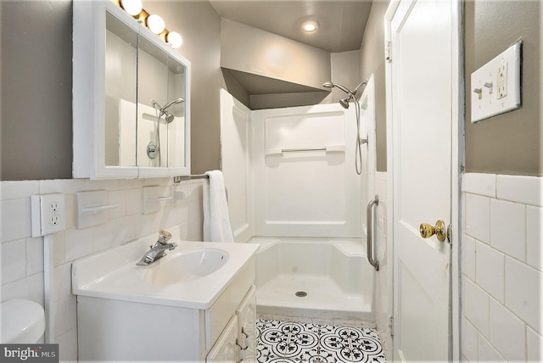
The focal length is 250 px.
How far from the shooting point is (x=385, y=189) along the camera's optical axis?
1.54 m

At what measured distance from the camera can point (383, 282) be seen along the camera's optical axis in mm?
1620

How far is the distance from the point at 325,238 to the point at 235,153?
4.34 feet

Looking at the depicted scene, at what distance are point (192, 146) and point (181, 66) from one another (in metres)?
0.48

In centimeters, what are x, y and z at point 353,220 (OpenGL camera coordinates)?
(87, -42, -266)

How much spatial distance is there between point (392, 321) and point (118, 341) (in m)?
1.34

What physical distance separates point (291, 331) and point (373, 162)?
140cm

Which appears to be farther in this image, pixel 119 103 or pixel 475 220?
pixel 119 103

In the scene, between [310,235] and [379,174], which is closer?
[379,174]

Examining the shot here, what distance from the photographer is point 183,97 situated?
4.63ft

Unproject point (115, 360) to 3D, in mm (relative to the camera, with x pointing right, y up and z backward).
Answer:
(-531, -613, -854)

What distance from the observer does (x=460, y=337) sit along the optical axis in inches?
28.6

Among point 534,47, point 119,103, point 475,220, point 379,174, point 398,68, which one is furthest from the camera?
point 379,174

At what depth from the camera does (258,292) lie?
229 centimetres

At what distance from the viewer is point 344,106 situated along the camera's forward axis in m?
2.47

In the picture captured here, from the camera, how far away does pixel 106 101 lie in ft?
2.99

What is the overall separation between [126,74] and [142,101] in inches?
5.0

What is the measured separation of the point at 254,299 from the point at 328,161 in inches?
70.7

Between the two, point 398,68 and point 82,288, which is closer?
point 82,288

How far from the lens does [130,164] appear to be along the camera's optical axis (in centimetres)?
102

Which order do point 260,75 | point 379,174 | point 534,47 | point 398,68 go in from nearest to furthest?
point 534,47 → point 398,68 → point 379,174 → point 260,75

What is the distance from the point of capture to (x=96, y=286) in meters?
0.89

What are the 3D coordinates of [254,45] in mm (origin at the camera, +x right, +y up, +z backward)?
(-149, 1227, -2256)
